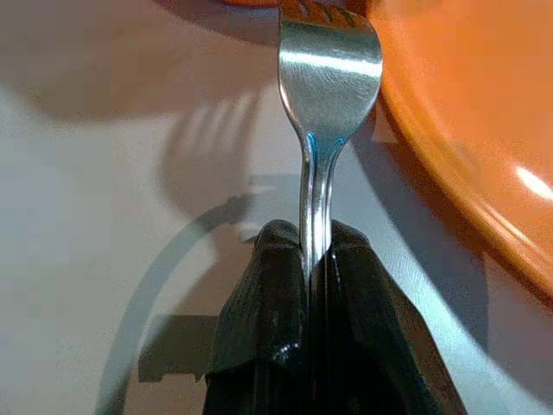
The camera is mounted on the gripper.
What's the range from the camera to the spot at (235, 115)?
126 millimetres
How far into the scene is the spot at (259, 260), counting from the camera?
76 millimetres
What's the camera's distance to the spot at (446, 178)?
105 millimetres
Between the spot at (339, 296) and the spot at (343, 22), how much farther out is the latter?
32 millimetres
Let me know the depth of the spot at (203, 236).
110 millimetres
Can you tell if the spot at (41, 139) is more than 200 millimetres away from the camera?
no
Please give distance of the spot at (446, 178) from the spot at (259, 260).
64 millimetres
